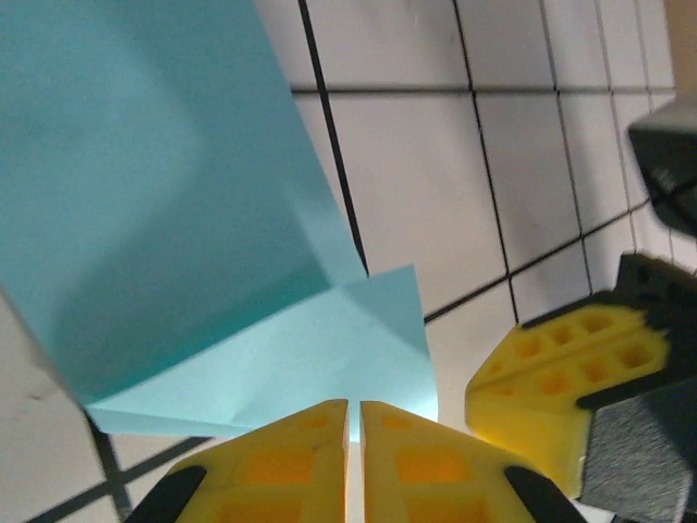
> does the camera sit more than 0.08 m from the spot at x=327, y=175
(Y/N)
Y
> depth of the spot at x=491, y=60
~0.236 m
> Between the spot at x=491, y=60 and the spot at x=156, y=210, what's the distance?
~0.202 m
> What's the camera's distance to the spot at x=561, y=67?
~0.292 m
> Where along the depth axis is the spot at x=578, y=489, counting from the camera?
~0.127 m
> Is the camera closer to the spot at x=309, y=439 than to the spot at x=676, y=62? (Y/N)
Y
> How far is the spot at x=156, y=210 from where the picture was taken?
~0.122 m
